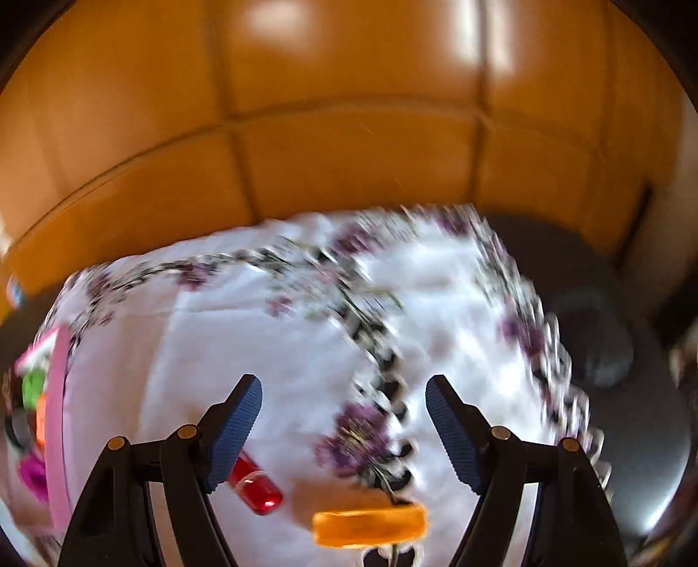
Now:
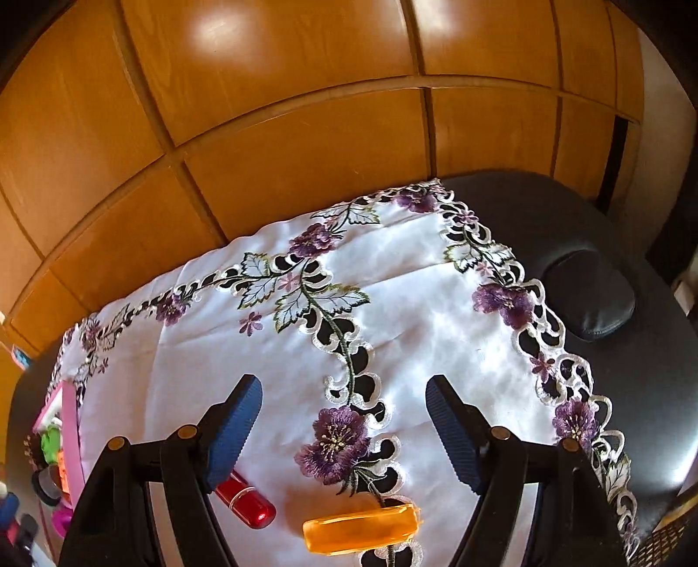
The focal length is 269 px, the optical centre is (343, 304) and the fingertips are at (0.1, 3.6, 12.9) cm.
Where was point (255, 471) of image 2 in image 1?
[266, 456]
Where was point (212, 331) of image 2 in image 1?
[237, 307]
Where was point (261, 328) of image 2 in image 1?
[289, 313]
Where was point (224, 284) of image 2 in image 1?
[254, 262]
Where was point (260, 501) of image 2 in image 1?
[269, 487]
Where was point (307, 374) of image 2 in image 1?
[334, 366]
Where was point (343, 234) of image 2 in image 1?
[382, 240]
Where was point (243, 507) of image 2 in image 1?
[250, 492]
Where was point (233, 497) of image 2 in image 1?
[240, 480]
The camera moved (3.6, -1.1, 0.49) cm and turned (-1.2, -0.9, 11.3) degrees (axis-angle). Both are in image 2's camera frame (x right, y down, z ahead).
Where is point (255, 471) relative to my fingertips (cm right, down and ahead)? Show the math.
Match in image 1: (266, 456)
Lens distortion: too large to triangulate
Estimated depth ≈ 17.3 cm
Right of the camera ≈ -6.9 cm
Down from the camera ≈ 13.0 cm
Offset = (right, down, depth) - fingertips = (-6.9, 13.0, 17.3) - (0.1, 3.6, 12.9) = (-7.0, 9.4, 4.4) cm
Between the fingers? no
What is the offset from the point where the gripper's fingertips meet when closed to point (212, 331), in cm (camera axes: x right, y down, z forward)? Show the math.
Match in image 1: (237, 307)
Lens distortion: too large to triangulate
Estimated depth ≈ 27.2 cm
Right of the camera ≈ -14.4 cm
Down from the camera ≈ 3.0 cm
Offset = (right, down, depth) - fingertips = (-14.4, 3.0, 27.2) - (0.1, 3.6, 12.9) = (-14.5, -0.6, 14.3) cm
Between the fingers? no
